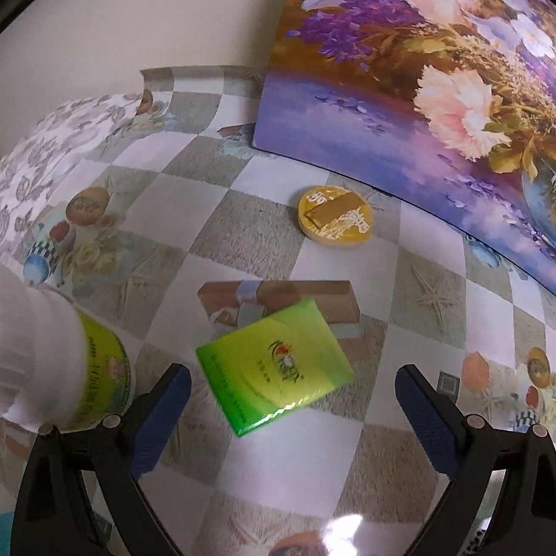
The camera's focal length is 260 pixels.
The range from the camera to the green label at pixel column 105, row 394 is 83 millimetres.
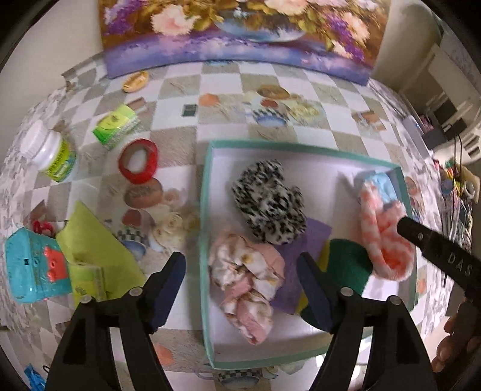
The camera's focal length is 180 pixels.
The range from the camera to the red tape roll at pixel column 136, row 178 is 184 millimetres.
